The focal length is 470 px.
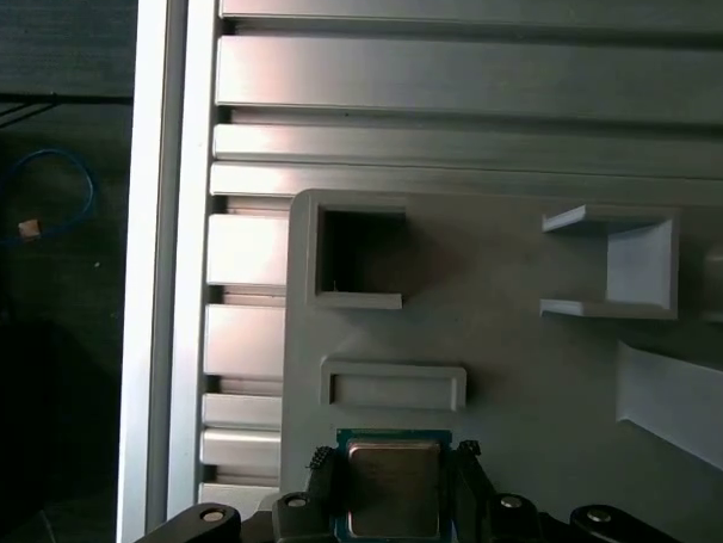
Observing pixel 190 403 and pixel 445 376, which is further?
pixel 190 403

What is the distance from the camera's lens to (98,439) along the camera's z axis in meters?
1.085

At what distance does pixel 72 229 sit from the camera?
3.619 feet

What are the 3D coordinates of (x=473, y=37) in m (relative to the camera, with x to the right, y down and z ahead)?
(0.050, -0.105, 0.211)

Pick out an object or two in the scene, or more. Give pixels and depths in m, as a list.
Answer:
- cpu (395, 495): 0.148 m

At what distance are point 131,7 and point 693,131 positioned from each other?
125.7cm

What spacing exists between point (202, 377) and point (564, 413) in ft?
0.521

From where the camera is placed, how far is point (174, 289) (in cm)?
21.4

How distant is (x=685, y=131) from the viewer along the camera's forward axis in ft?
0.676

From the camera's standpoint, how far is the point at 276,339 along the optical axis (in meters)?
0.210

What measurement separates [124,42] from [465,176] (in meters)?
1.188

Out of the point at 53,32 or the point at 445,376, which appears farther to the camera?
the point at 53,32

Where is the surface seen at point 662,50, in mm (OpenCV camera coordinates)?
(132, -97, 204)

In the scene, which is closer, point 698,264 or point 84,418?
point 698,264

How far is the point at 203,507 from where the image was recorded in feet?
0.360

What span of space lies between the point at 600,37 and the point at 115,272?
1.120 metres

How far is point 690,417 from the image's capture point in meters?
0.154

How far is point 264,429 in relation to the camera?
210 millimetres
